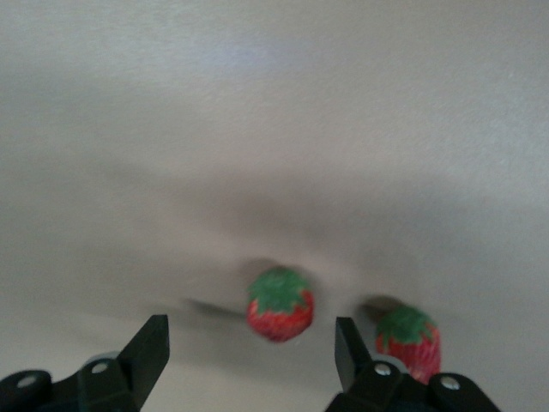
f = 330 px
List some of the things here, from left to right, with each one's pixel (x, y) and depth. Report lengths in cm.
red strawberry: [280, 307]; 14.4 cm
red strawberry: [407, 334]; 15.3 cm

